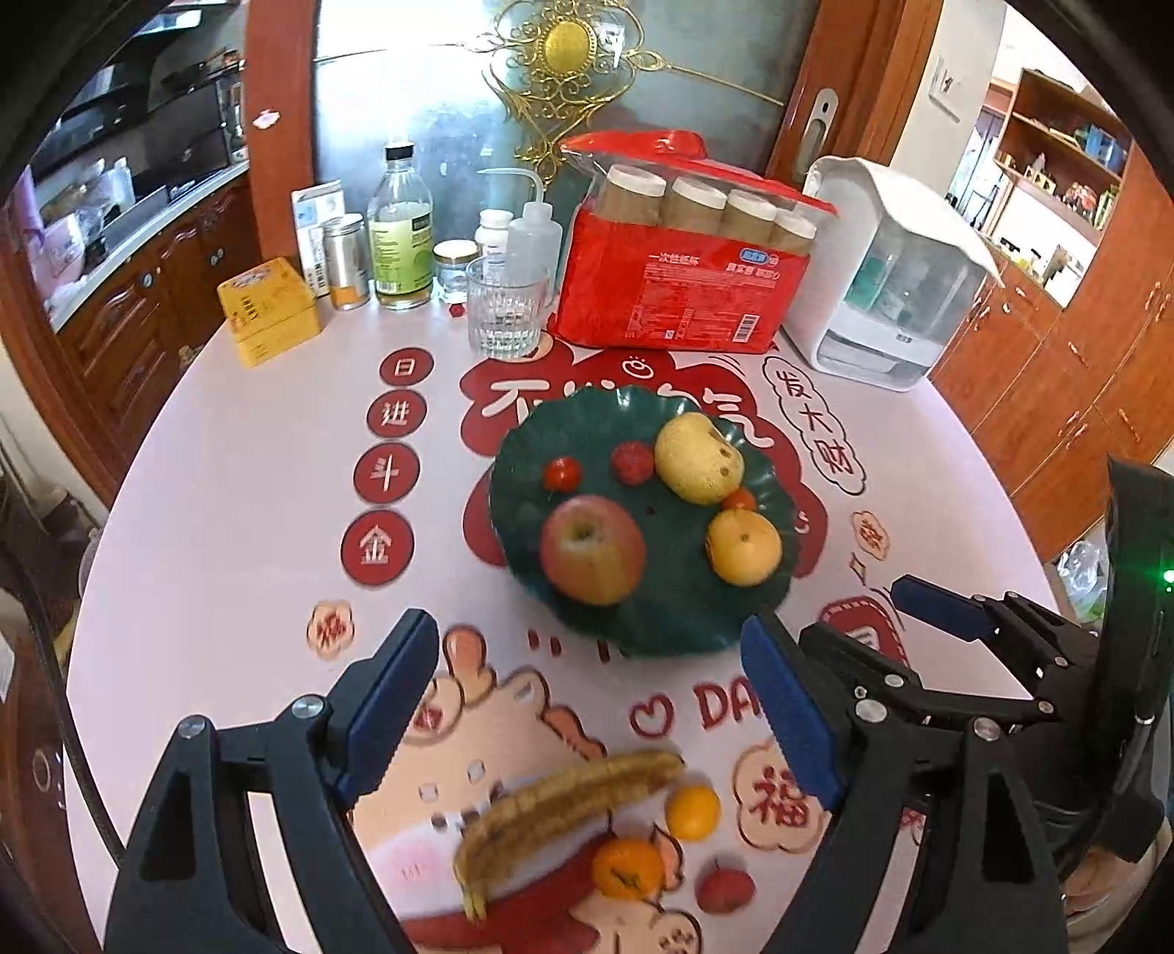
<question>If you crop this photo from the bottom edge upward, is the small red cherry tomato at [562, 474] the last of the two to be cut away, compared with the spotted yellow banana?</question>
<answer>yes</answer>
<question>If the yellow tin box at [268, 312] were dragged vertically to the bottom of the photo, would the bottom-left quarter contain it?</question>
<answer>yes</answer>
